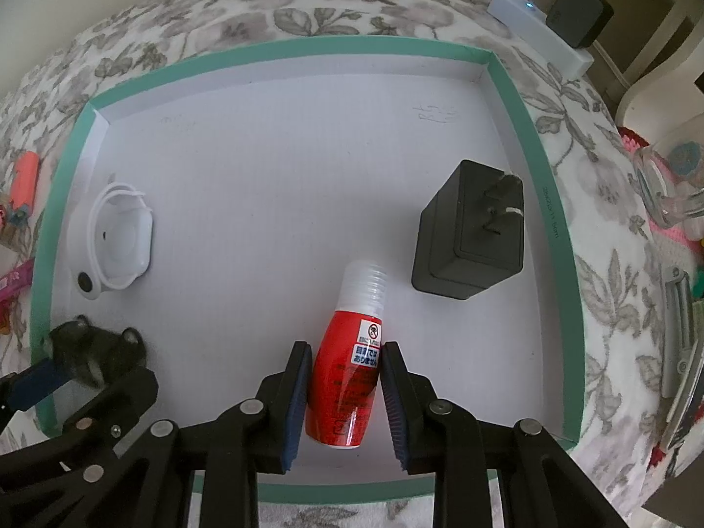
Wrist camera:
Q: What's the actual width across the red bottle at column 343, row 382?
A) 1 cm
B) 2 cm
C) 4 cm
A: B) 2 cm
